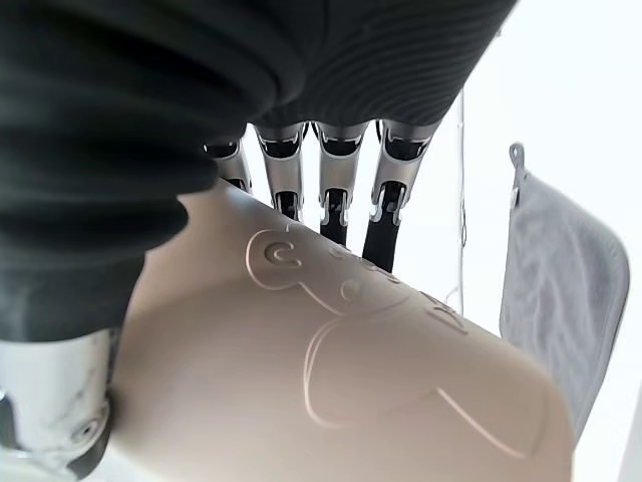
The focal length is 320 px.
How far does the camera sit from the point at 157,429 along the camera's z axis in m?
0.070

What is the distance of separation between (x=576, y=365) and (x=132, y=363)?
0.384m

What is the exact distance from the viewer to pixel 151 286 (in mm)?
84

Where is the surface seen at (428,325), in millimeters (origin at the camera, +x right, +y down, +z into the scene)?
(36, 19, 92)

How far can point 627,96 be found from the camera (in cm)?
21.4

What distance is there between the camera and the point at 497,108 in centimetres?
47.7

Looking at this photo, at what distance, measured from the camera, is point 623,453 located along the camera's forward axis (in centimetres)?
25.6

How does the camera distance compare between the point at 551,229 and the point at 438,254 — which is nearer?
the point at 551,229

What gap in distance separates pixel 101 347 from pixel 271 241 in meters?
0.052

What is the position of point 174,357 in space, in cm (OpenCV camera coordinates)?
(-3.2, 2.4, 7.6)

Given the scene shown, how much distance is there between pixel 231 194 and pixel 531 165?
1.357 feet

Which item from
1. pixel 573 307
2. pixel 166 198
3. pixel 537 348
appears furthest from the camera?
pixel 537 348

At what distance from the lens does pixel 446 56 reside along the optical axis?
0.216 feet

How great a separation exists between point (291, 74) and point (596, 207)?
0.319 meters

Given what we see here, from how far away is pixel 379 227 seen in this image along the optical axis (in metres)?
0.136

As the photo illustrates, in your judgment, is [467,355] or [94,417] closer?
[94,417]

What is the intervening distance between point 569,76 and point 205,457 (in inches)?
15.73

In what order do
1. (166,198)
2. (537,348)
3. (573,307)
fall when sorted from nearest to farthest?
1. (166,198)
2. (573,307)
3. (537,348)

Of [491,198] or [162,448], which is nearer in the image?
[162,448]

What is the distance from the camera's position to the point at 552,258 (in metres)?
0.334

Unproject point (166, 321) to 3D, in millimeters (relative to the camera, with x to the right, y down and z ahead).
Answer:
(-36, 16, 81)

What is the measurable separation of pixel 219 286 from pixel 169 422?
0.034 metres

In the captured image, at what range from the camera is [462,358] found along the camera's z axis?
0.288 feet
